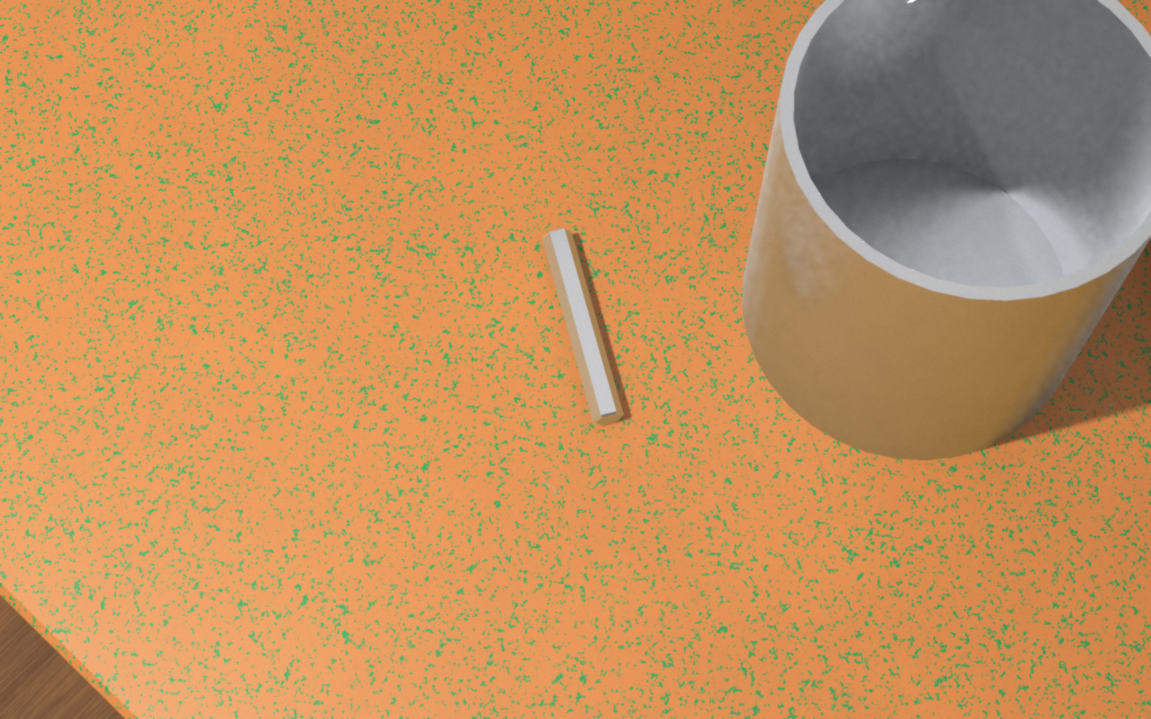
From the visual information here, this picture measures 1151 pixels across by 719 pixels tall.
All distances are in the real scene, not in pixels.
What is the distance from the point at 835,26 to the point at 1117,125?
0.234 feet

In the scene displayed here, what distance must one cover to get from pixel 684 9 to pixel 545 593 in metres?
0.173

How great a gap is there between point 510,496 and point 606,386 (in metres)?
0.037

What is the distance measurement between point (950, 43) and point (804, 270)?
7.6cm

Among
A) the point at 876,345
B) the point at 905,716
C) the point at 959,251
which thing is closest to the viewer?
the point at 876,345

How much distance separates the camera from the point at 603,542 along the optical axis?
481 millimetres

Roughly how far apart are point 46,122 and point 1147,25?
305 mm

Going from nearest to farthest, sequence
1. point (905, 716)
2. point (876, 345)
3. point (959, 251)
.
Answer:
1. point (876, 345)
2. point (905, 716)
3. point (959, 251)

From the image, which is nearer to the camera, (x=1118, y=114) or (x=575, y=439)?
(x=1118, y=114)

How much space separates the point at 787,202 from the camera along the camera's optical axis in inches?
16.71

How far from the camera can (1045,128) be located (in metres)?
0.480

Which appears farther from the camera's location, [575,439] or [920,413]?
[575,439]

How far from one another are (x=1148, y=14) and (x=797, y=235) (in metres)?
0.175

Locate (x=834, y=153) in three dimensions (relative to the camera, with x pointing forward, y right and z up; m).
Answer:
(0.506, 0.068, 0.054)

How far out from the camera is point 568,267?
50.3 centimetres

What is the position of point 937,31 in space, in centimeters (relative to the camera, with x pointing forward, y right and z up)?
(46.2, 8.6, 7.8)

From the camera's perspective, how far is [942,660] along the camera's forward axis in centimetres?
47.0

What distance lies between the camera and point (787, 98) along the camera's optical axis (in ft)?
1.376

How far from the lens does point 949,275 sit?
0.506 metres

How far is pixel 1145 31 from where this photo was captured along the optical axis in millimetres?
426

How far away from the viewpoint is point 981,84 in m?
0.480

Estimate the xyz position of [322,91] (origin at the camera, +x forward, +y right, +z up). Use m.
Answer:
(0.531, -0.069, 0.074)

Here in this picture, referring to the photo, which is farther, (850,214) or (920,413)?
(850,214)
